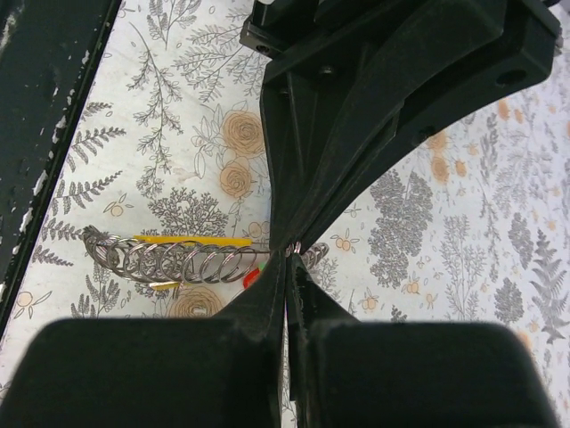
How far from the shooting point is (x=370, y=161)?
0.135m

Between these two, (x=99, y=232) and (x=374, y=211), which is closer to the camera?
(x=99, y=232)

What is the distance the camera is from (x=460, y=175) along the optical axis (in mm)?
414

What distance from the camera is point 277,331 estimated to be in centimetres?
7.2

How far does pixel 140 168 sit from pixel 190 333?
0.770 feet

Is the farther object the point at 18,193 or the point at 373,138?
the point at 18,193

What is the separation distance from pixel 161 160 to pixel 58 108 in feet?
0.231

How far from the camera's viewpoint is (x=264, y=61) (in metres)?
0.303

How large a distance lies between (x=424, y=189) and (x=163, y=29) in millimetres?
293

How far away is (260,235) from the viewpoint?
281mm

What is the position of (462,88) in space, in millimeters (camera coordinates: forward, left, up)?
(110, -56, 41)

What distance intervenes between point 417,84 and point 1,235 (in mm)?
234

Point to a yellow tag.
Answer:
[191, 240]

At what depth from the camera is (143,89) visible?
0.251 m

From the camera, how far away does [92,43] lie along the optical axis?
0.780 ft

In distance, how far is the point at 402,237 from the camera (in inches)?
13.98

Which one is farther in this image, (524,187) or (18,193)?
(524,187)

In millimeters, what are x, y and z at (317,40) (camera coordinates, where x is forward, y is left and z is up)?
(127, -11, 65)
